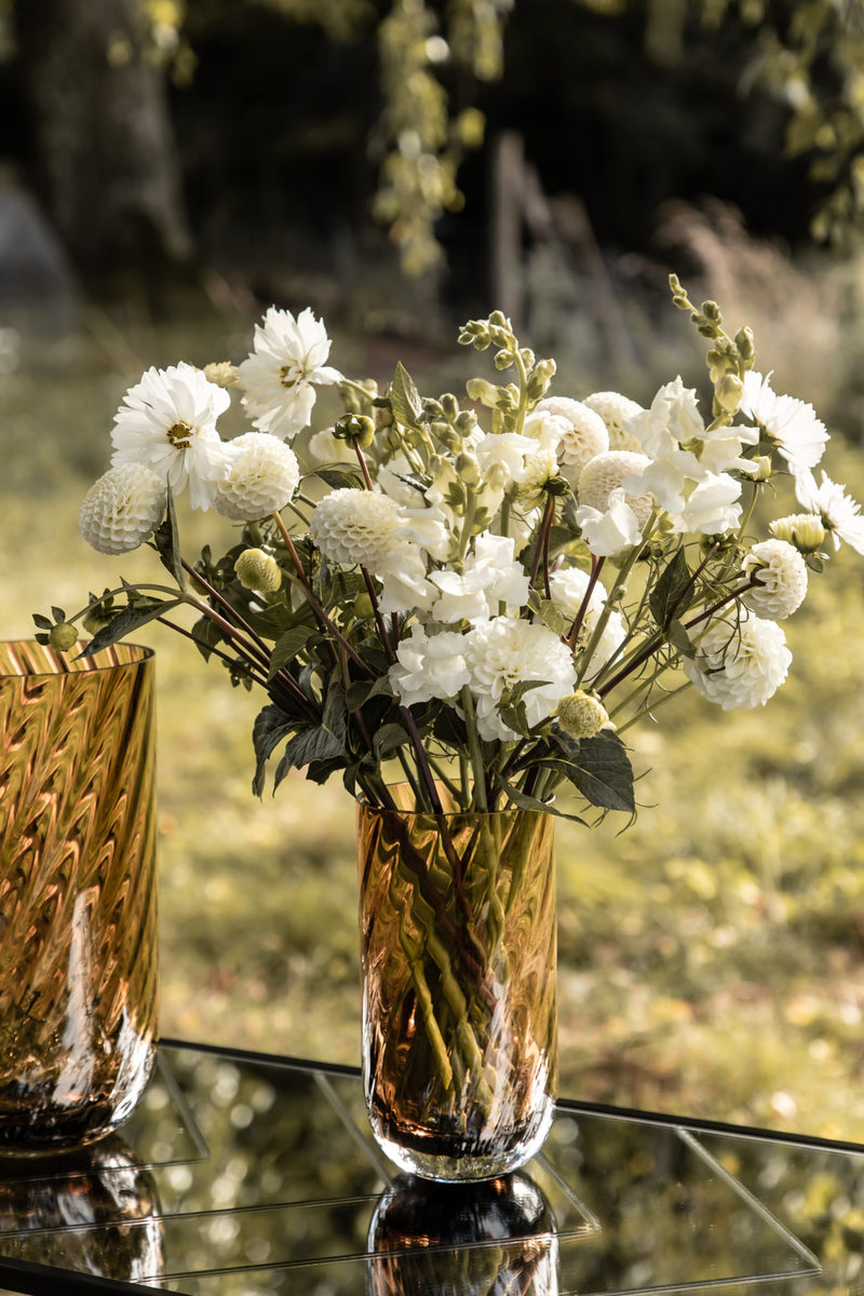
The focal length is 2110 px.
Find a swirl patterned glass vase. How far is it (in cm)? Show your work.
Position in the image: (459, 986)
Endpoints: (454, 812), (461, 1178)
Size in pixels = √((461 - 454)² + (1178 - 812)²) = 366 px
True size ≈ 21.0 cm
Distance from the camera = focal length · true size / size in pixels = 2110 · 21.0 / 366 = 121.1 cm
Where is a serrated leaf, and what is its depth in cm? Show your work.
Position in the image: (127, 623)
Endpoints: (80, 653), (181, 598)
Size in pixels = √((181 - 80)² + (653 - 598)²) = 115 px
True size ≈ 6.4 cm
Distance from the camera = focal length · true size / size in pixels = 2110 · 6.4 / 115 = 117.4 cm
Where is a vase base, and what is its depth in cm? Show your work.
Position in the image: (463, 1151)
Endpoints: (387, 1155), (543, 1143)
Size in pixels = √((543 - 387)² + (1155 - 1143)²) = 156 px
True size ≈ 9.2 cm
Distance from the camera = focal length · true size / size in pixels = 2110 · 9.2 / 156 = 124.4 cm
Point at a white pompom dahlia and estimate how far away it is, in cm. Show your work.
Position in the image: (514, 666)
Endpoints: (501, 740), (526, 621)
Size in pixels = √((526 - 501)² + (740 - 621)²) = 122 px
True size ≈ 6.6 cm
Distance from the camera = focal length · true size / size in pixels = 2110 · 6.6 / 122 = 114.1 cm
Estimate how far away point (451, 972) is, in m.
1.202
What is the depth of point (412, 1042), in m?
1.214
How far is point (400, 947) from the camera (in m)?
1.217
